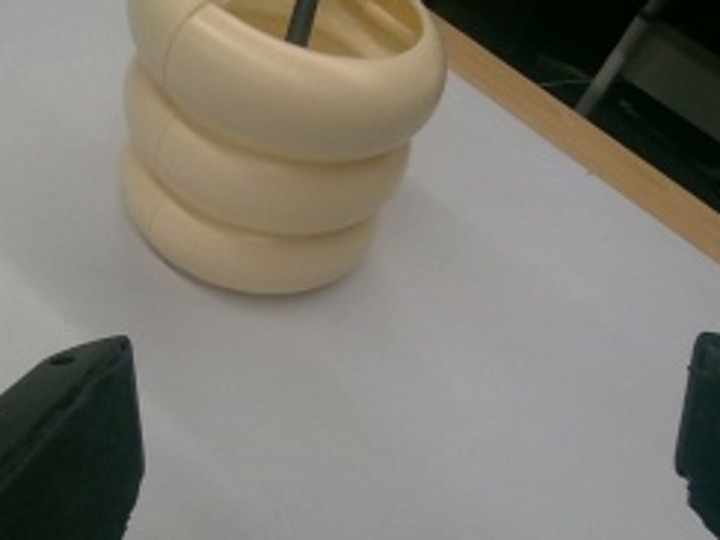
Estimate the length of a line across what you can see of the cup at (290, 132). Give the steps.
Real size: about 9.2 cm
Edge pixels: (128, 132), (416, 132)
Size in pixels = 416 - 128 = 288 px
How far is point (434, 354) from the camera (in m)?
0.260
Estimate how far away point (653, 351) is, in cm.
30.7
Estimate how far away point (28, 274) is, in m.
0.222
